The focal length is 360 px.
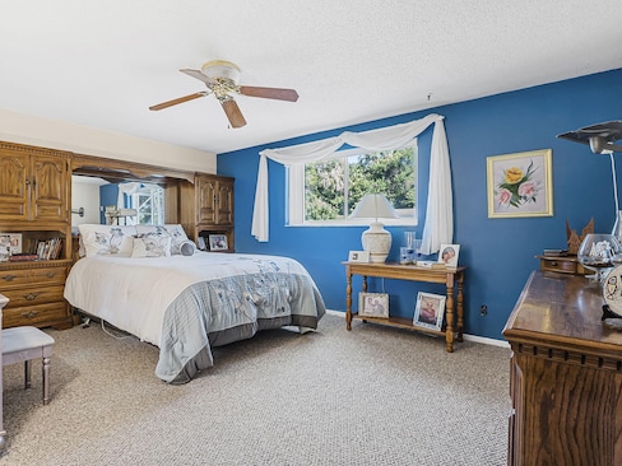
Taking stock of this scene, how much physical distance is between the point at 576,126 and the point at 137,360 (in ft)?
13.0

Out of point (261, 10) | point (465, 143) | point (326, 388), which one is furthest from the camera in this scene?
point (465, 143)

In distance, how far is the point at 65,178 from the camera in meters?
3.55

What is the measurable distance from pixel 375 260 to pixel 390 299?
55 cm

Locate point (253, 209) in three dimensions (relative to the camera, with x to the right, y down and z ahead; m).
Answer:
(-0.86, -0.34, 5.18)

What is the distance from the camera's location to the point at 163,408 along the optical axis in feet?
6.65

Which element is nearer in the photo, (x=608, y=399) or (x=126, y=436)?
(x=608, y=399)

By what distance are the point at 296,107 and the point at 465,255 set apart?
2.17m

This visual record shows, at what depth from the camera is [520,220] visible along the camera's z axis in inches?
133

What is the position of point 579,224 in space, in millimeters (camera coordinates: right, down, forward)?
(2114, -66, 3137)

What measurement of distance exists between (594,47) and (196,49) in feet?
8.67

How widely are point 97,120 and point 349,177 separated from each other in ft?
9.67

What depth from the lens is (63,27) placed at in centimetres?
202

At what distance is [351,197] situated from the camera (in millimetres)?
4419

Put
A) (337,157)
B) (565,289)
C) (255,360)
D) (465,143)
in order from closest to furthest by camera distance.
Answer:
(565,289) < (255,360) < (465,143) < (337,157)

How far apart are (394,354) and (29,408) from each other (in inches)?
101

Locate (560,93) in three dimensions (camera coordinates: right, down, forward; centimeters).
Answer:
(200, -114, 318)

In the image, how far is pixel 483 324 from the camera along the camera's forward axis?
353cm

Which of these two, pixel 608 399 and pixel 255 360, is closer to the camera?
pixel 608 399

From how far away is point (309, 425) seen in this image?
193 centimetres

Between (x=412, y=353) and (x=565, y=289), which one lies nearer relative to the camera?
(x=565, y=289)

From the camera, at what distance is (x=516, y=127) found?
133 inches

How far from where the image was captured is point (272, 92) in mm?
2491
